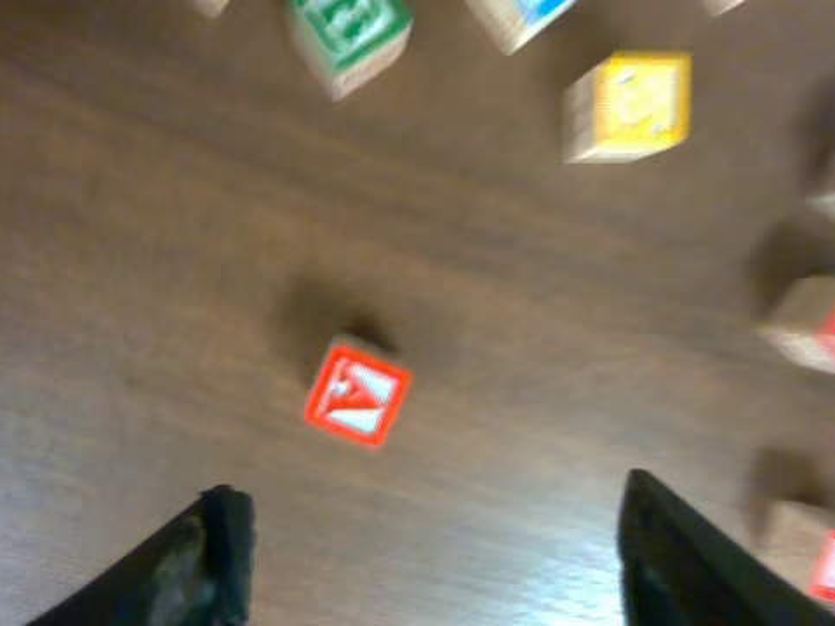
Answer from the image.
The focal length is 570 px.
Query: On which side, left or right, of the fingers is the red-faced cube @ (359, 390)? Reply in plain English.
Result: Compared with the jaws, the red-faced cube @ (359, 390) is off to the left.
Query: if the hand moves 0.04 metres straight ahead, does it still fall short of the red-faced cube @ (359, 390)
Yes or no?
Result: yes
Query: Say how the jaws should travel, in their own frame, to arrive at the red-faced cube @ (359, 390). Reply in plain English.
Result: The hand-frame displacement from the fingertips to the red-faced cube @ (359, 390) is 2.0 centimetres to the left, 4.1 centimetres down and 9.8 centimetres forward.
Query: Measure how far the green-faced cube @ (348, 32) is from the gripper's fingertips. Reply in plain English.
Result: Measured at the fingertips, my distance to the green-faced cube @ (348, 32) is 16.0 centimetres.
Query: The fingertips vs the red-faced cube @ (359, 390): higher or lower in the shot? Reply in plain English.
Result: In the shot, the fingertips appear lower than the red-faced cube @ (359, 390).
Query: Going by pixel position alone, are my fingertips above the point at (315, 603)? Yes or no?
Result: Yes.
